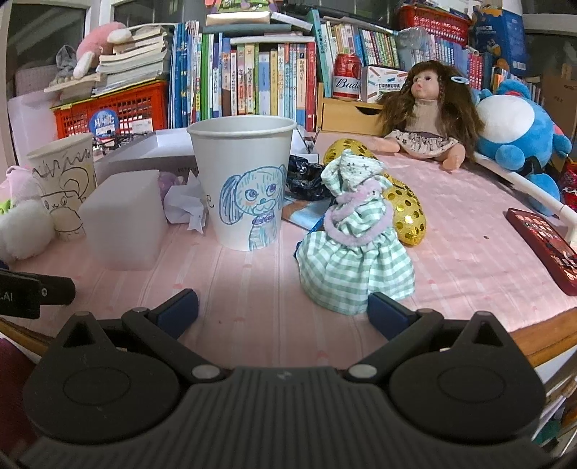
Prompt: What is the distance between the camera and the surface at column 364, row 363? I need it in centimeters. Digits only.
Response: 6.1

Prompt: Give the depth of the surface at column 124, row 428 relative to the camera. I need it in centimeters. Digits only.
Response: 3.3

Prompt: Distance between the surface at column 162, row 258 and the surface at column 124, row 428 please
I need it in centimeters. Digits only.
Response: 16.8

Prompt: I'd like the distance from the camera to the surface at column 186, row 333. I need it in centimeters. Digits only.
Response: 13.3

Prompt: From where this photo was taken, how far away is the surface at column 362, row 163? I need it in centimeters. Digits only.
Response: 14.5

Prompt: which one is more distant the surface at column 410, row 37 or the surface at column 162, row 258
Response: surface at column 410, row 37

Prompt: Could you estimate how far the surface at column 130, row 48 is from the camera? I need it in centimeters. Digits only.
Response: 47.9

